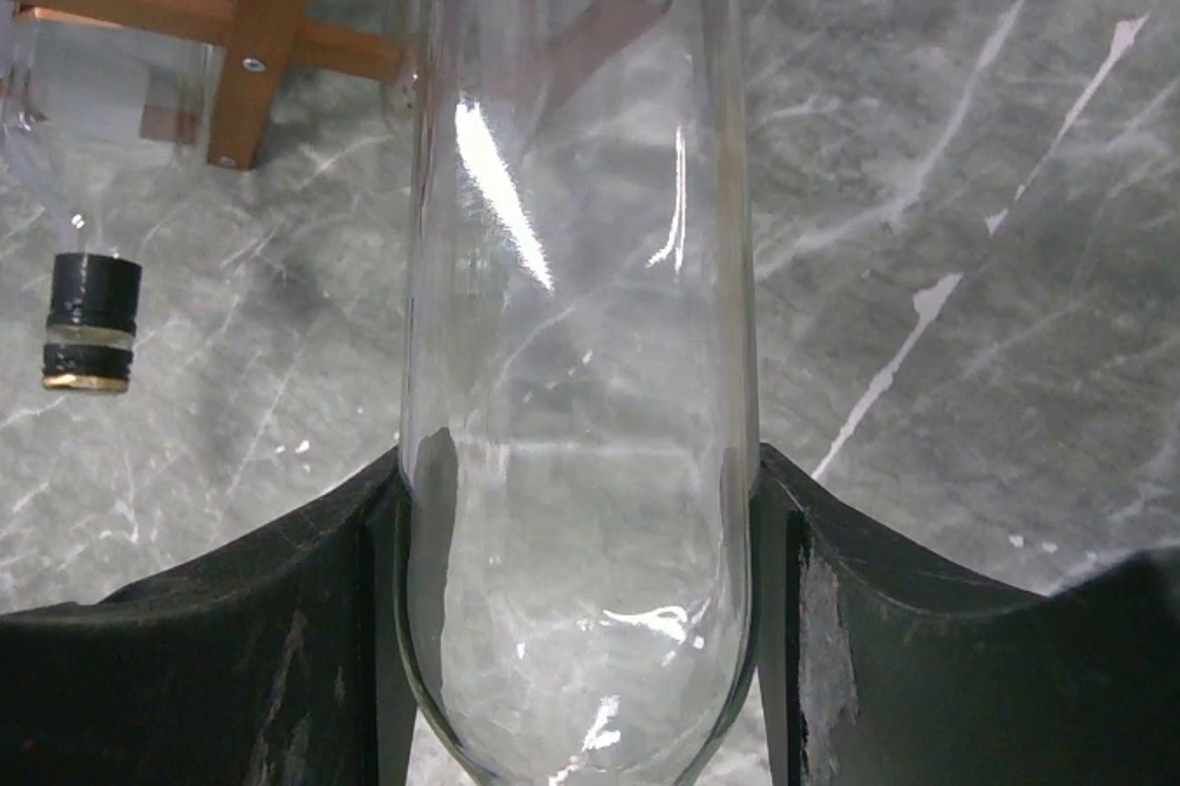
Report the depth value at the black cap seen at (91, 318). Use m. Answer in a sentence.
From the lens, the black cap seen at (91, 318) is about 0.285 m away.

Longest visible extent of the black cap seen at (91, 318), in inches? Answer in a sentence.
The maximum extent of the black cap seen at (91, 318) is roughly 2.1 in.

